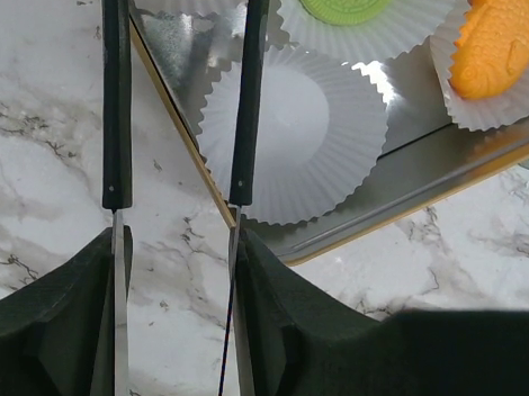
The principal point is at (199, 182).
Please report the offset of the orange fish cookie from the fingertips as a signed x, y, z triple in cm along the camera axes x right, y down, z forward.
[13.3, -8.8, 3.6]
